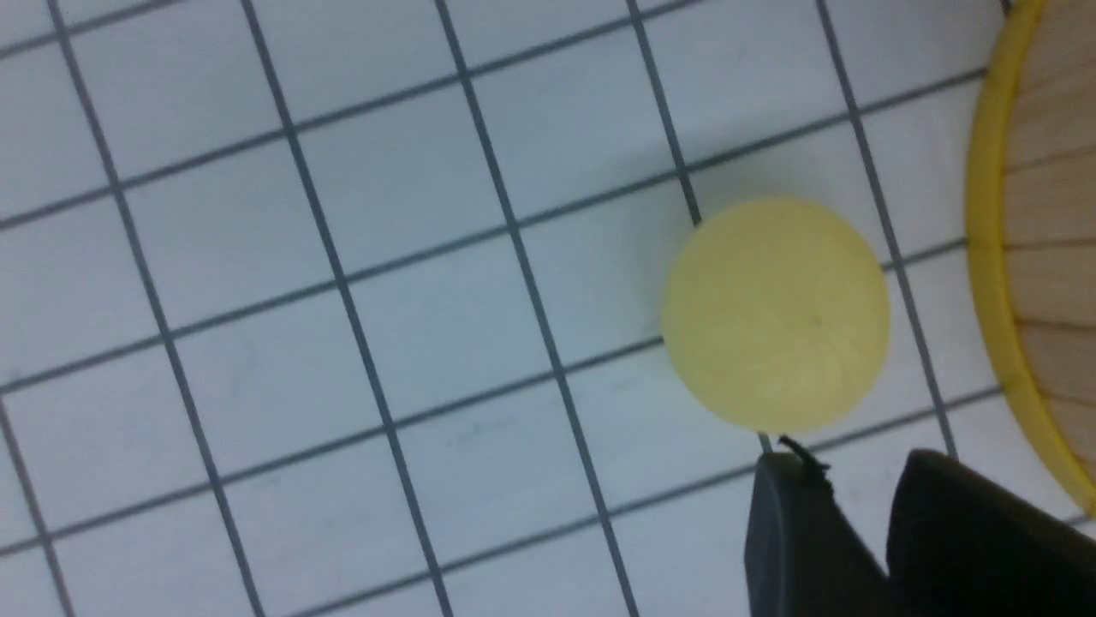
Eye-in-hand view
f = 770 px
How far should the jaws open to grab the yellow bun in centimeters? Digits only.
5.4
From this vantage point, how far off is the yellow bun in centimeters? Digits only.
18.2
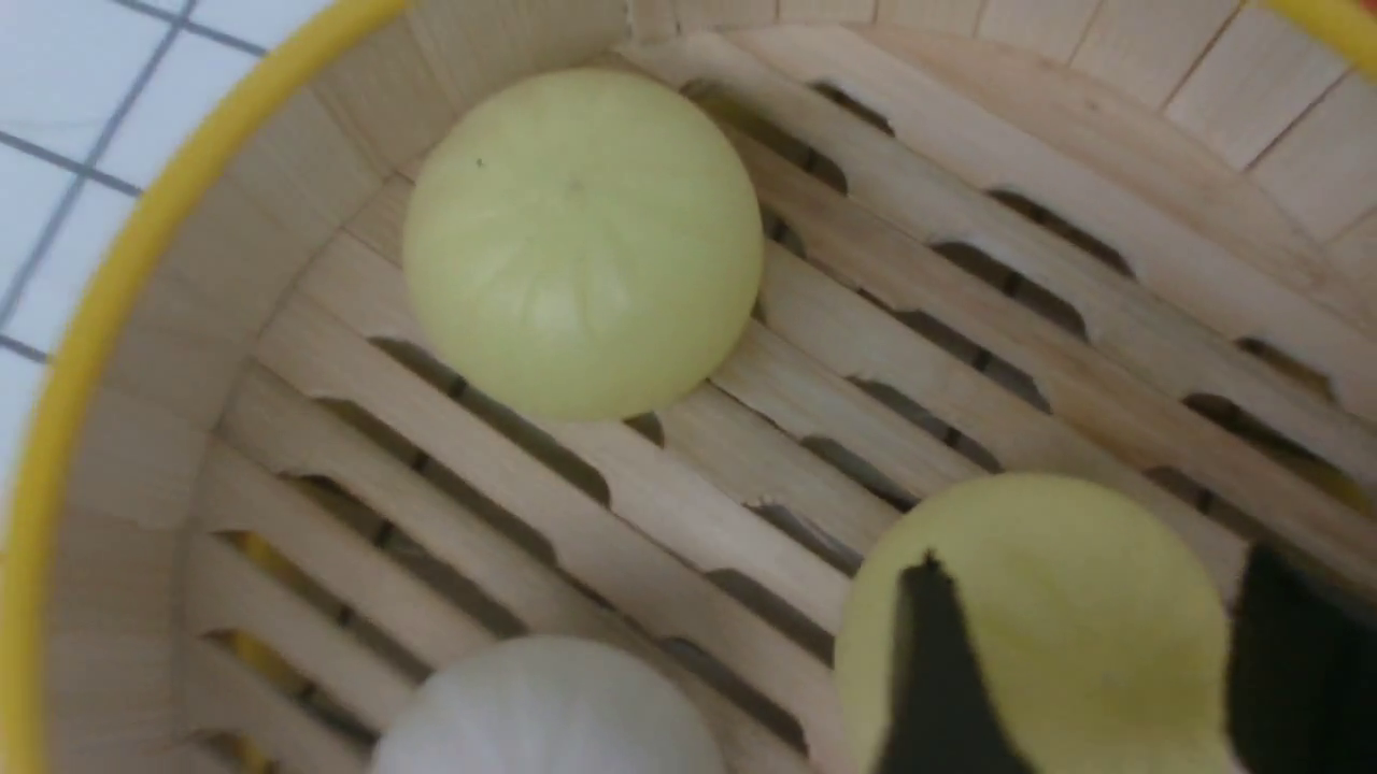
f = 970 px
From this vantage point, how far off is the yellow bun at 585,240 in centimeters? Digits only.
15.0
